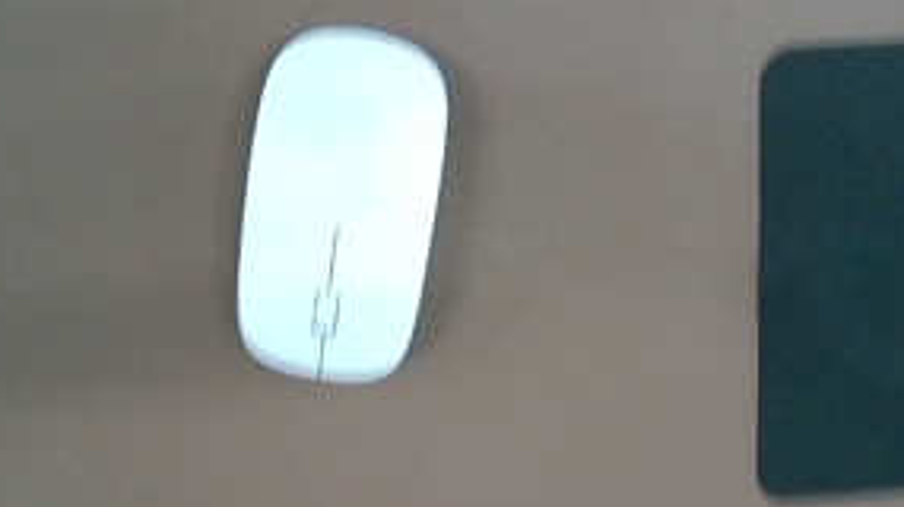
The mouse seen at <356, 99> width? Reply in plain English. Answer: Somewhere near 2.3 in.
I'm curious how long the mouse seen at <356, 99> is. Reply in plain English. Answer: It's about 4.4 in long.
